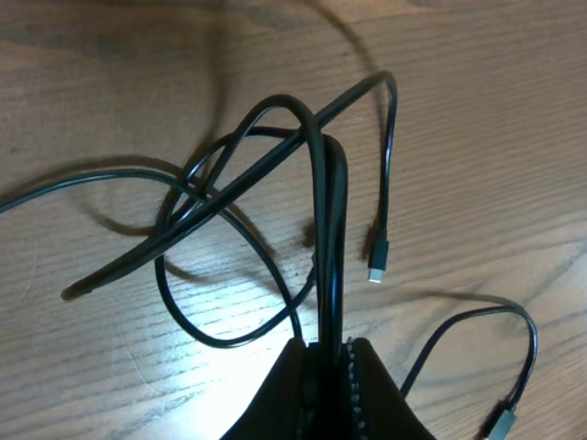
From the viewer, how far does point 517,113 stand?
0.825ft

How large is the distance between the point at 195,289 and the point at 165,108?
3.73 inches

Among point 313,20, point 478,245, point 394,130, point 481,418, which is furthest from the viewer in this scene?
point 481,418

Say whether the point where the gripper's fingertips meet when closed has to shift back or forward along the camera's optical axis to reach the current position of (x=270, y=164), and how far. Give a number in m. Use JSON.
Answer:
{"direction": "forward", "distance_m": 0.119}

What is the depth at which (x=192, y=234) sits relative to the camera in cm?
21.5

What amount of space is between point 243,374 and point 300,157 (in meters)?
0.13

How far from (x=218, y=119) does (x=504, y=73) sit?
18.3cm

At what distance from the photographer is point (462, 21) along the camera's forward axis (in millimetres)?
231

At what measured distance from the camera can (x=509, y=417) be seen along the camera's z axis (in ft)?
0.96

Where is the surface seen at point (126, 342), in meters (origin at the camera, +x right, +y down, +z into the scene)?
(-0.087, 0.065, 0.216)

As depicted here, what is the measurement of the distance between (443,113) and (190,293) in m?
0.18

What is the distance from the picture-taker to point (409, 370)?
26.5cm

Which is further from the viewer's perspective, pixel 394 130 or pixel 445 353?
pixel 445 353

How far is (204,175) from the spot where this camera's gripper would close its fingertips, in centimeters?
14.0

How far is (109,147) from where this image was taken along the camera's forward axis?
0.651 feet

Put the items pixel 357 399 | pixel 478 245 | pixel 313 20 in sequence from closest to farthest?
pixel 357 399 → pixel 313 20 → pixel 478 245

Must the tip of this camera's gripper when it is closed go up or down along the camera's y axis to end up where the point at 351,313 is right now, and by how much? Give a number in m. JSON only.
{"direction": "down", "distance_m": 0.025}

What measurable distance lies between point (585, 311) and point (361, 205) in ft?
0.73

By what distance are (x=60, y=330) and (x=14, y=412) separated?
0.05m

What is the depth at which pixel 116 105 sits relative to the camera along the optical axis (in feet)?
0.64

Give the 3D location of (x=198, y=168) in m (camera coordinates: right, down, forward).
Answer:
(-0.048, -0.027, 0.208)

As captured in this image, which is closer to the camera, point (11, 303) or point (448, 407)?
point (11, 303)

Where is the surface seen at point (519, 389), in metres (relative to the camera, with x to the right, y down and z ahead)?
(0.177, 0.133, 0.295)

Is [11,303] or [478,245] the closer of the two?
[11,303]

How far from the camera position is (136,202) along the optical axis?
206 millimetres

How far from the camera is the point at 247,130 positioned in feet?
0.70

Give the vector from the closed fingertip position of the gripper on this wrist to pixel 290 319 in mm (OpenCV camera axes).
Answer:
(-9, 25, 142)
